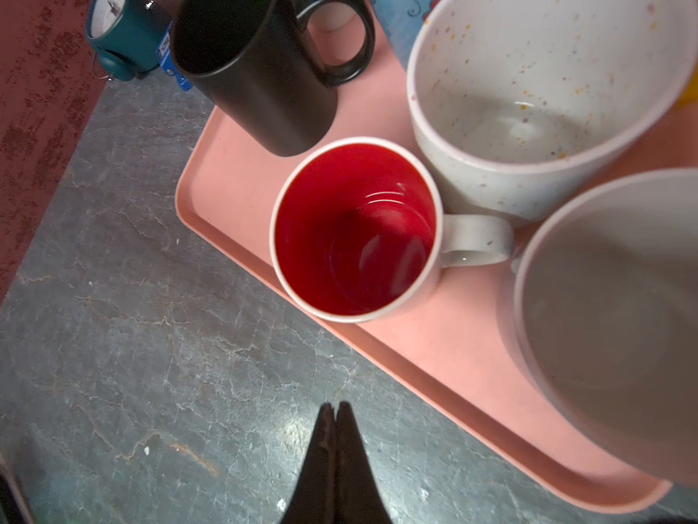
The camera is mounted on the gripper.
Depth order question: does the spot at (x=259, y=394) come after the spot at (x=16, y=460) going away from the camera? Answer in JSON. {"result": false}
I'd like to know the distance between the spot at (x=261, y=138) and the spot at (x=204, y=315). (in inches) Answer in JSON. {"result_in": 6.1}
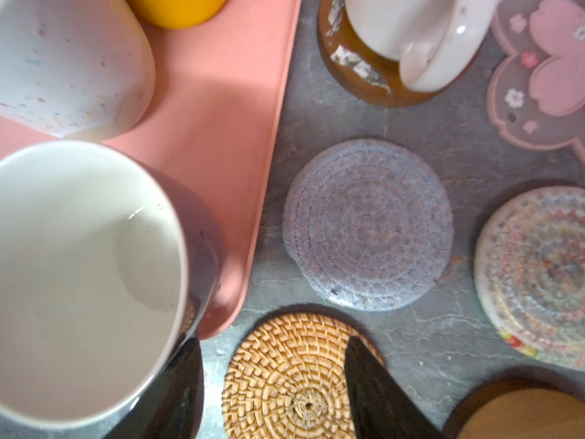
I'd like to know the distance between the spot at (x=482, y=214) and the spot at (x=298, y=160). (in inches) Answer in JSON. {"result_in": 5.0}
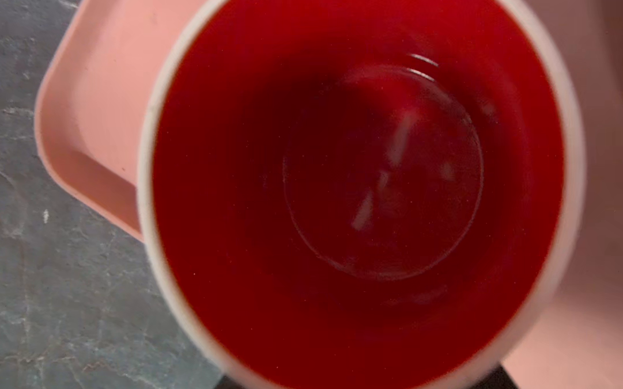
I'd like to know the distance between the spot at (x=260, y=323) and the spot at (x=172, y=167). (in inches) Answer in JSON. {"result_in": 1.4}
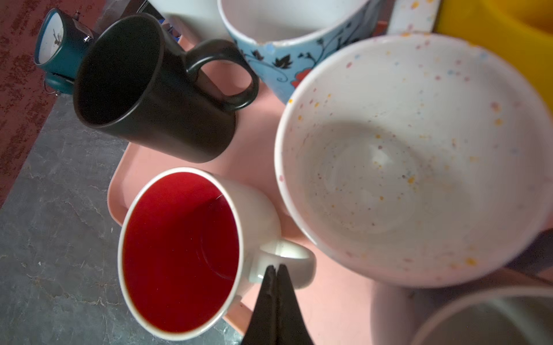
I'd like to know the distance between the spot at (x=363, y=65) and the spot at (x=357, y=323). (in inches) Answer in JSON. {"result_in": 6.4}
